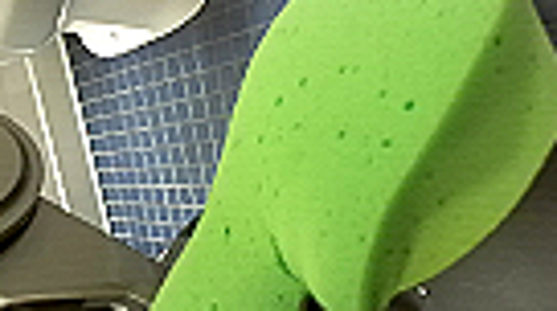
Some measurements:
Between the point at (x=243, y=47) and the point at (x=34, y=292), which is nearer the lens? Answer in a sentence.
Between the point at (x=34, y=292) and the point at (x=243, y=47), the one that comes first in depth is the point at (x=34, y=292).
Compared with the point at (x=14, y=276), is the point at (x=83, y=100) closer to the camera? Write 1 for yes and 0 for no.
0
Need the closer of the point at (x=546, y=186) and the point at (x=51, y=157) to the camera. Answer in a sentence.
Of the point at (x=546, y=186) and the point at (x=51, y=157), the camera is closer to the point at (x=546, y=186).
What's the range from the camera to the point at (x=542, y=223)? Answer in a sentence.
Seen from the camera, the point at (x=542, y=223) lies at a depth of 241mm.
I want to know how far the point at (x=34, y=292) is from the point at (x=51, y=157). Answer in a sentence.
The real-world distance between the point at (x=34, y=292) and the point at (x=51, y=157) is approximately 959mm.
